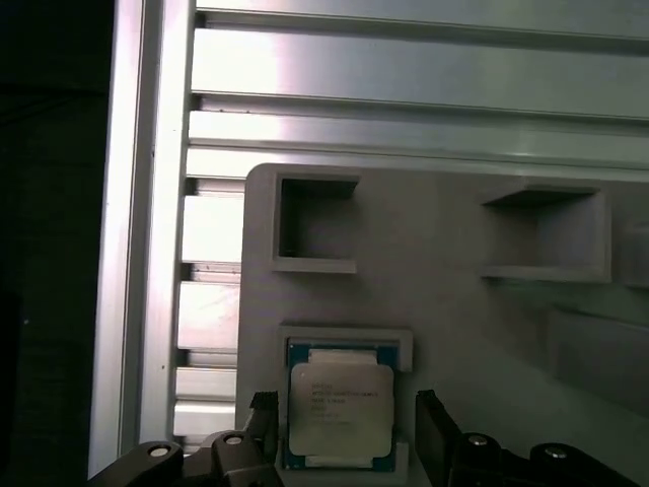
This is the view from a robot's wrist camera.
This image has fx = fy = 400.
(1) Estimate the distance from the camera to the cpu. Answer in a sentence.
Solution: In this image, the depth of the cpu is roughly 0.163 metres.
